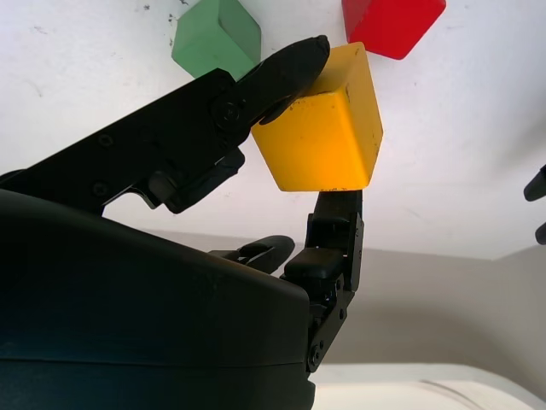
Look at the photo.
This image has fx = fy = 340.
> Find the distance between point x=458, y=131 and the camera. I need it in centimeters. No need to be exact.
approx. 40 cm
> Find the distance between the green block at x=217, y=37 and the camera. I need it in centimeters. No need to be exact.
approx. 23 cm
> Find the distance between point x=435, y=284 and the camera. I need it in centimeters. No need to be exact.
approx. 89 cm
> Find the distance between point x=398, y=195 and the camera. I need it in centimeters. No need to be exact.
approx. 56 cm
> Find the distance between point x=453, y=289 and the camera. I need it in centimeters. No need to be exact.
approx. 89 cm
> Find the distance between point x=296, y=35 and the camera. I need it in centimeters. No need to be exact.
approx. 28 cm
